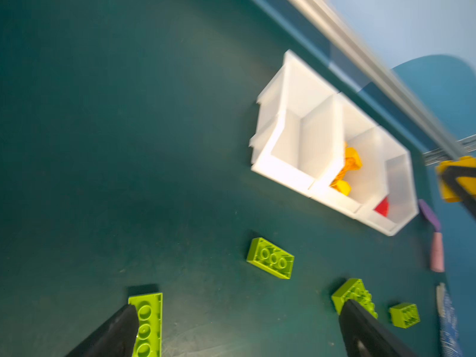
- Which vertical edge of the picture, right or left, is furthest from the small yellow plastic brick @ x=474, y=185?
Options: left | right
- left
- If the camera swivels sideways, in which direction, left or right, is the small yellow plastic brick @ x=474, y=185 lost before it is ever centred?
Options: left | right
- left
